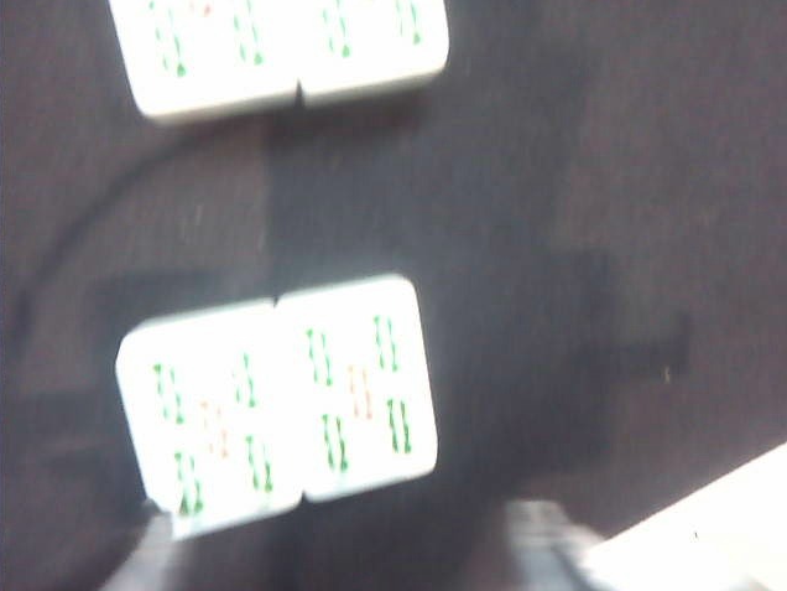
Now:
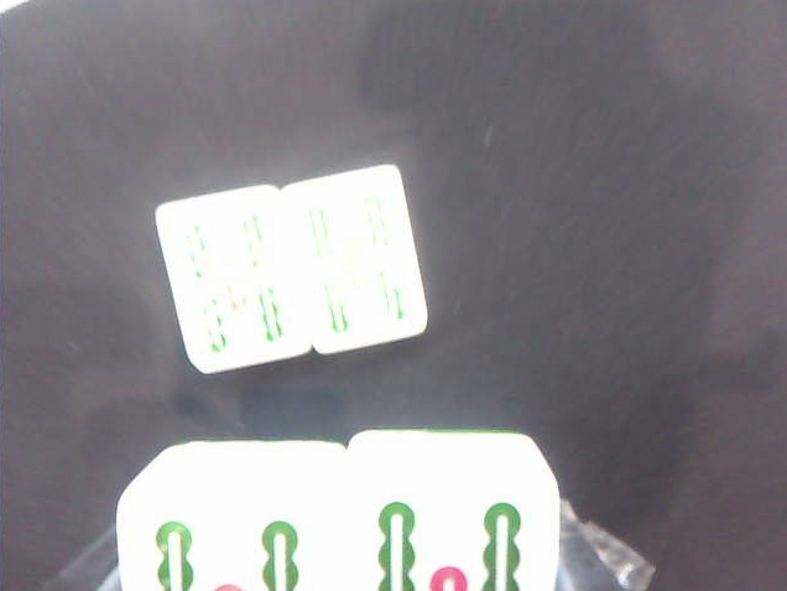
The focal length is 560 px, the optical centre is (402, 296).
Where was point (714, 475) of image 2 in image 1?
[717, 276]
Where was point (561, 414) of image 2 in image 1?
[569, 211]
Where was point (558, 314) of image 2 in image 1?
[571, 92]
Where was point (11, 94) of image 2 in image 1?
out of view
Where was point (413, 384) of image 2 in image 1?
[408, 176]
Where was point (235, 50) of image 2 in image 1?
out of view
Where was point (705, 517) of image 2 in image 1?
[707, 321]
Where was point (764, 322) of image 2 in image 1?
[771, 110]
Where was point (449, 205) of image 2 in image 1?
out of view
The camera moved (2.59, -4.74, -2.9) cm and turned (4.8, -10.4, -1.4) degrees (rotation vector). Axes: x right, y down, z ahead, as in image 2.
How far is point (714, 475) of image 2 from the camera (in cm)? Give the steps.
Same point in image 1: (717, 276)
Lens distortion: small
Without the rotation = (717, 276) rotated by (-4.8, 10.4, 1.4) degrees = (868, 334)
Shift in x = 868 - 714 = 154 px
Pixels from centre = 868 - 402 = 466 px
Depth = (focal length * move right - pixels from centre * move ahead) / shift = (560 * 2.59 - 466 * (-2.9)) / 154 = (1450.4 - (-1351.4)) / 154 = 2801.8 / 154 = 18.2 cm
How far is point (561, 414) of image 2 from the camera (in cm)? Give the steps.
Same point in image 1: (569, 211)
Lens distortion: small
Without the rotation = (569, 211) rotated by (-4.8, 10.4, 1.4) degrees = (687, 260)
Shift in y = 260 - 414 = -154 px
Pixels from centre = 260 - 296 = -36 px
Depth = (focal length * move down - pixels from centre * move ahead) / shift = (560 * (-4.74) - (-36) * (-2.9)) / (-154) = (-2654.4 - 104.4) / (-154) = -2758.8 / (-154) = 17.9 cm
